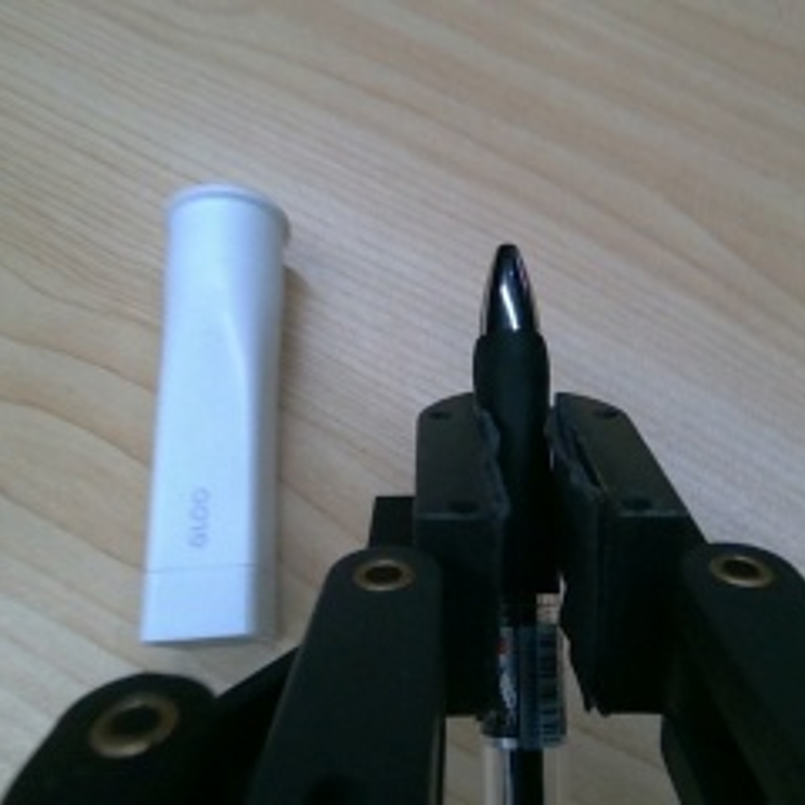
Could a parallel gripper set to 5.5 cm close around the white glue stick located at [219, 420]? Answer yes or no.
yes
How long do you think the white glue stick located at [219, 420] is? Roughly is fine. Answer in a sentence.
My estimate is 9 cm.
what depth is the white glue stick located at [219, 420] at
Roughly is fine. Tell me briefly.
Estimated at 13 cm.
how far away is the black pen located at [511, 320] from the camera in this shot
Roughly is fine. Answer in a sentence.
It's 10 cm away.
